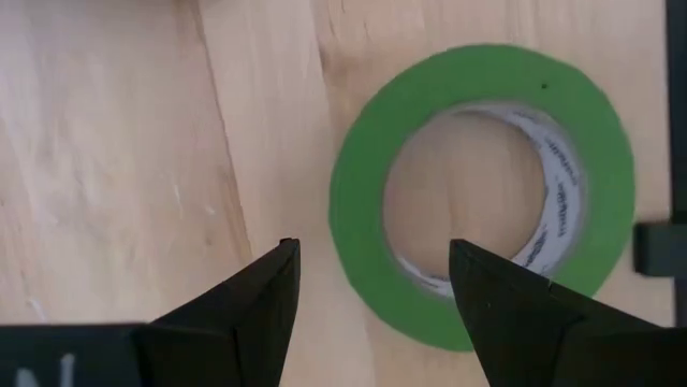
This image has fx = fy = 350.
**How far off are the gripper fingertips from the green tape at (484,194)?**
3.1 inches

